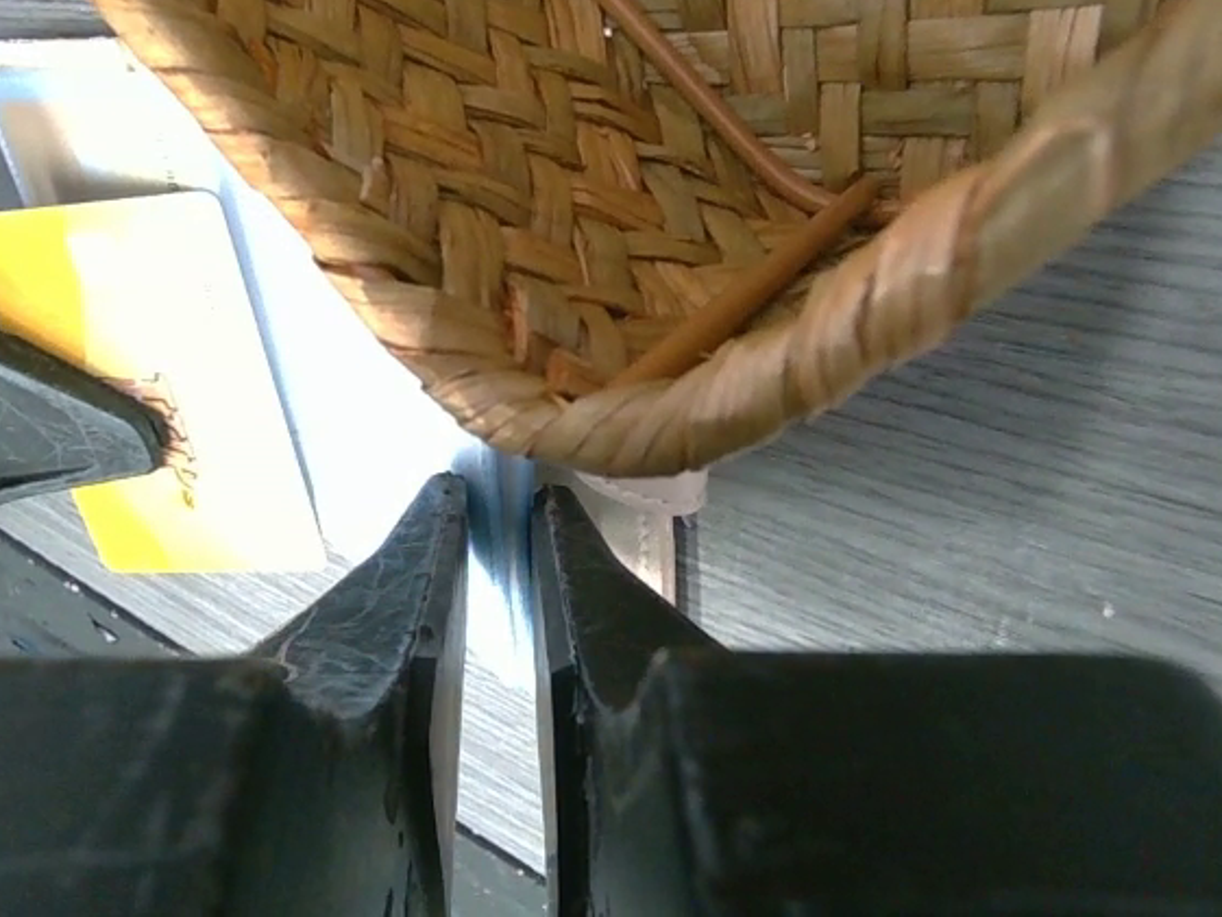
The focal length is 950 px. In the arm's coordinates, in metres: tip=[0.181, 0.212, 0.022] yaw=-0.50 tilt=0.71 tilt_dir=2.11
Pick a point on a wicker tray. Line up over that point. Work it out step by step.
Wicker tray: pixel (532, 214)
Going straight down, the gripper lands at: (501, 504)
Gap right in the image ≈ 0.028 m
Gap up in the image ≈ 0.063 m
Image right, in the arm's axes = (cos(yaw), sin(yaw)) = (cos(-0.50), sin(-0.50)) = (0.878, -0.479)
Image up, in the arm's axes = (-sin(yaw), cos(yaw)) = (0.479, 0.878)
Move = gap right × image right + gap up × image up = 0.028 × (0.878, -0.479) + 0.063 × (0.479, 0.878) = (0.055, 0.042) m
Target = tip + move = (0.181, 0.212) + (0.055, 0.042) = (0.236, 0.254) m
Length of the move = √(0.055² + 0.042²) = 0.069 m
Lined up already (within 0.02 m)? 0.069 ≥ 0.02, so no
